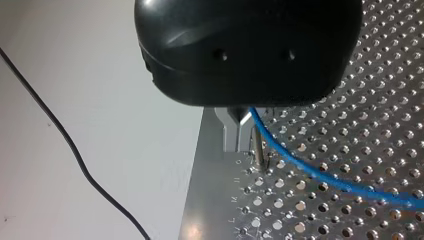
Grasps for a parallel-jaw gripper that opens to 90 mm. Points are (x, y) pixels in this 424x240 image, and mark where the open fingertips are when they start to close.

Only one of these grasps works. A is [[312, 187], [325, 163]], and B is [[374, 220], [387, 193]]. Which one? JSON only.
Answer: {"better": "A", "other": "slips"}

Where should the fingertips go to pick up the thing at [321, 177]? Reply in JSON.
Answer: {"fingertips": [[311, 195], [315, 152]]}

